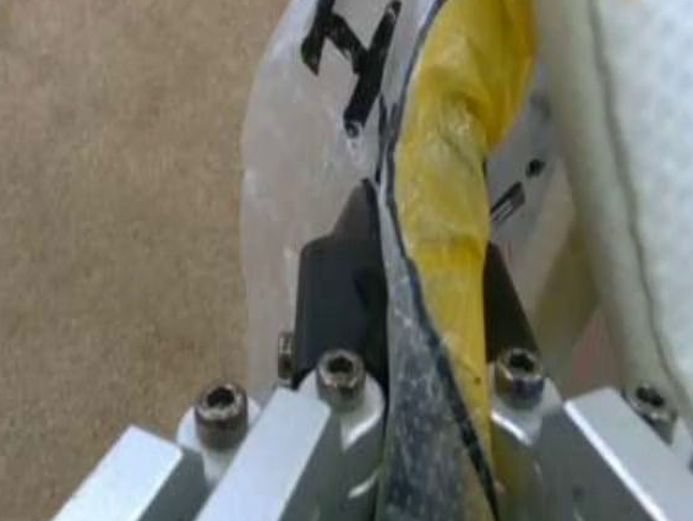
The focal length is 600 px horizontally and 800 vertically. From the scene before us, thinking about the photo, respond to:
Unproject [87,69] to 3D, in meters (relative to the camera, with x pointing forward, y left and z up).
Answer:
(0.526, 0.235, 0.130)

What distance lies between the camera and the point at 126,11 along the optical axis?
0.566 meters

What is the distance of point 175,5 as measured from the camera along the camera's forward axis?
1.920 ft

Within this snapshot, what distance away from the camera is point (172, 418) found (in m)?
0.427

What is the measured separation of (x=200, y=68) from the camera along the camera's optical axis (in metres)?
0.561

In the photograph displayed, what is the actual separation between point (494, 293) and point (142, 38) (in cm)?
52.4

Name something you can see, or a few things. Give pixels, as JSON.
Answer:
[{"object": "yellow wrapper", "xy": [460, 144]}]

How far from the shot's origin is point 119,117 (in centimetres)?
51.5

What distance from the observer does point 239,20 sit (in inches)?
23.56

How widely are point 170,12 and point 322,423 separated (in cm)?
56.2

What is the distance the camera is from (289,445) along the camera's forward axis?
80 millimetres

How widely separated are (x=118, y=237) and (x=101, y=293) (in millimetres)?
40

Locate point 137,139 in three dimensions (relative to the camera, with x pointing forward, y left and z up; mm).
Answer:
(511, 182, 80)

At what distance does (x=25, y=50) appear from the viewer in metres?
0.517
